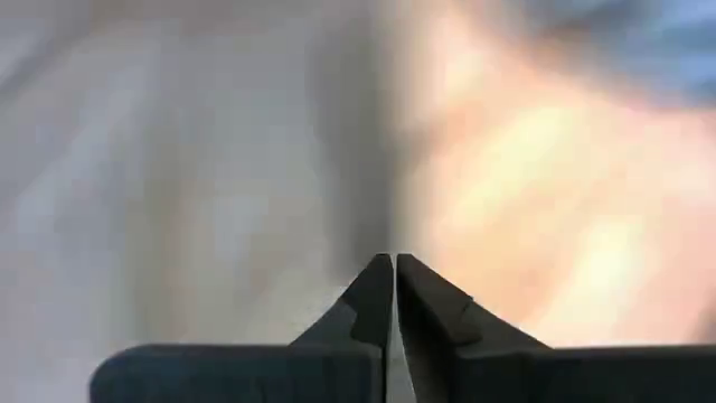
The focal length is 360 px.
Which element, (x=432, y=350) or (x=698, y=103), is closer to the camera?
(x=432, y=350)

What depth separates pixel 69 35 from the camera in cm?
15.1

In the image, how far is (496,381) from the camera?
0.146ft

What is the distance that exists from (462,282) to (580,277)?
93mm

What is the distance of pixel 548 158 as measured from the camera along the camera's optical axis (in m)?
0.231

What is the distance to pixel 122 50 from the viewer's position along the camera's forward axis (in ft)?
0.514

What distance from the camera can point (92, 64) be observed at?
154mm

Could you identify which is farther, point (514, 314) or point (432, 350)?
point (514, 314)

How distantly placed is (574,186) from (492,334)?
0.717ft

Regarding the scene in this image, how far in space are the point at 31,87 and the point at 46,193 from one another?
4.4 centimetres

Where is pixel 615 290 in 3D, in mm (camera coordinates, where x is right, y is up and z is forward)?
(185, -62, 261)

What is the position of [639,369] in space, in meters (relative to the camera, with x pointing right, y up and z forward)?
(0.027, -0.016, 0.035)

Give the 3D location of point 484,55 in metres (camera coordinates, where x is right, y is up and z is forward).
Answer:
(0.072, 0.087, 0.210)

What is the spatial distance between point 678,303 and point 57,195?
0.409 metres

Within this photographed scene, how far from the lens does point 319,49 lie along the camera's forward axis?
18.1 centimetres

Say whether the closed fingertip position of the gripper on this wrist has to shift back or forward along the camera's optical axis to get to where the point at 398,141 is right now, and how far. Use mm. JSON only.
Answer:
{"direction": "forward", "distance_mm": 91}

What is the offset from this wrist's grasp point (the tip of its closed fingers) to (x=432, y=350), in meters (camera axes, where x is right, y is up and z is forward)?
(0.004, -0.009, -0.040)

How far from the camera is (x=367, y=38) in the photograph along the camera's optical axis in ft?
0.610

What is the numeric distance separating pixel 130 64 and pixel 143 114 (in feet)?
0.072

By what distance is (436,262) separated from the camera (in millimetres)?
217

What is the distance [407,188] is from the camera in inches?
8.09

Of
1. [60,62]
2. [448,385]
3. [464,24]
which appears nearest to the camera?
[448,385]

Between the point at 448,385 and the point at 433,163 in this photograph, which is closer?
the point at 448,385

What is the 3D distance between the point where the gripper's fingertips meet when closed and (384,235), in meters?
0.094

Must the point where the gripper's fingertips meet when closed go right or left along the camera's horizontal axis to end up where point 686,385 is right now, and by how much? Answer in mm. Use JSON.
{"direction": "right", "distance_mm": 22}

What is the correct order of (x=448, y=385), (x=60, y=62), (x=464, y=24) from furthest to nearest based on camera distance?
1. (x=464, y=24)
2. (x=60, y=62)
3. (x=448, y=385)
